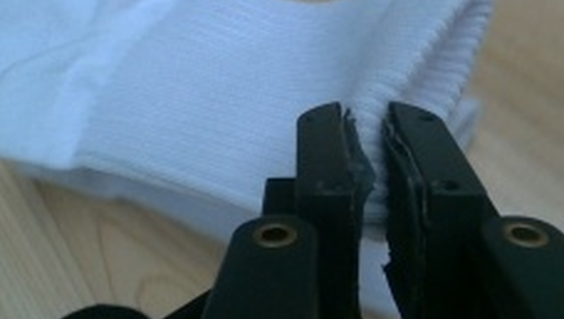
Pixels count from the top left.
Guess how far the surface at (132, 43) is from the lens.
17.6 cm.

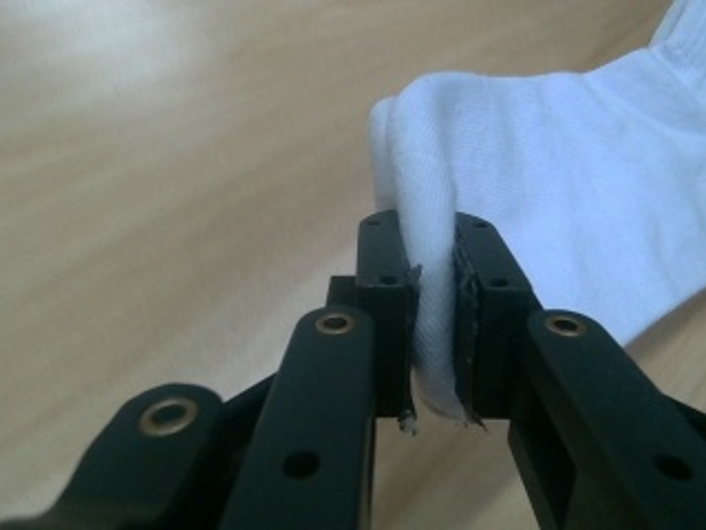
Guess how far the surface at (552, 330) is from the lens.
7.1 cm.

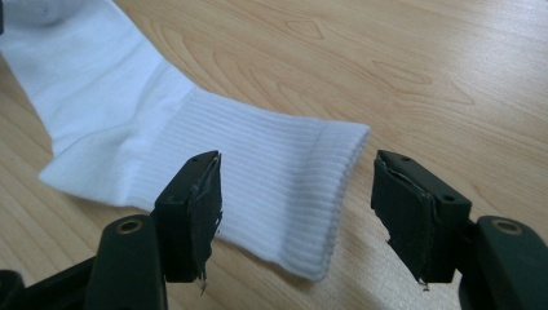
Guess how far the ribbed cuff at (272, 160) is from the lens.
13.9 cm.

